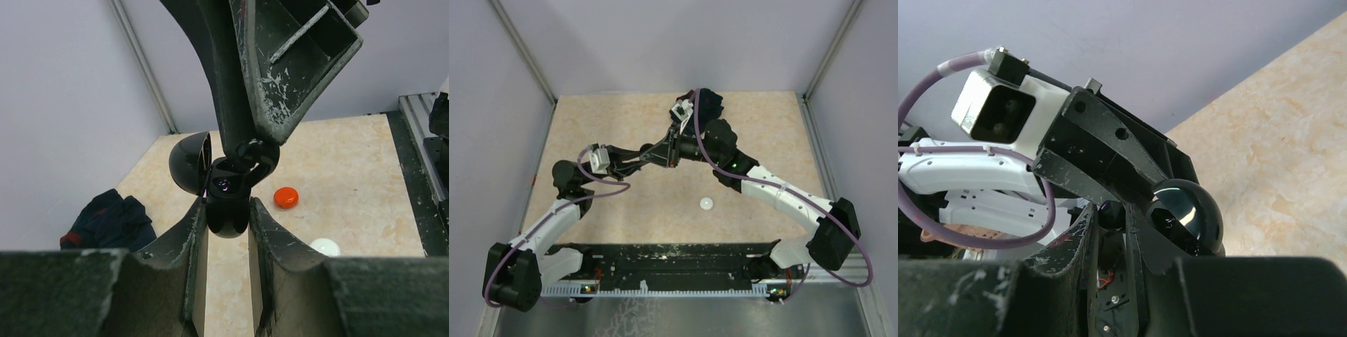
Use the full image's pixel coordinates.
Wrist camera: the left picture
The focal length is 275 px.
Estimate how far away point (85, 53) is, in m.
0.69
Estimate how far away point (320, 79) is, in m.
0.12
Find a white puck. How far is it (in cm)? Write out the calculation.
Pixel: (324, 246)
Edge pixels: (313, 240), (340, 253)
Size in the image = sqrt((340 - 313)**2 + (253 - 240)**2) = 30 px
Real size ~ 4.4 cm
Depth = focal length * real size / size in the image = 275 * 4.4 / 30 = 40.3 cm
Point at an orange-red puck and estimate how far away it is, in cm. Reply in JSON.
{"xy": [286, 197], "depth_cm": 53.5}
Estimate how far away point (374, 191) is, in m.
0.51
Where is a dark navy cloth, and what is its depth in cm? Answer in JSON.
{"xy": [108, 221], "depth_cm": 55.7}
